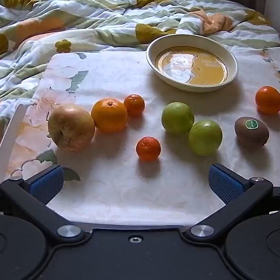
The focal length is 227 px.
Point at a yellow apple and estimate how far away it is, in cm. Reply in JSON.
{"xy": [71, 127], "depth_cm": 29.5}
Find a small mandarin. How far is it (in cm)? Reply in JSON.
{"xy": [148, 148], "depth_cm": 31.1}
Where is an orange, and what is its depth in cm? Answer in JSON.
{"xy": [109, 114], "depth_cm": 33.6}
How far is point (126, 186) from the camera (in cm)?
30.1
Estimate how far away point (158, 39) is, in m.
0.493
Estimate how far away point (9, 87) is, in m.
0.722
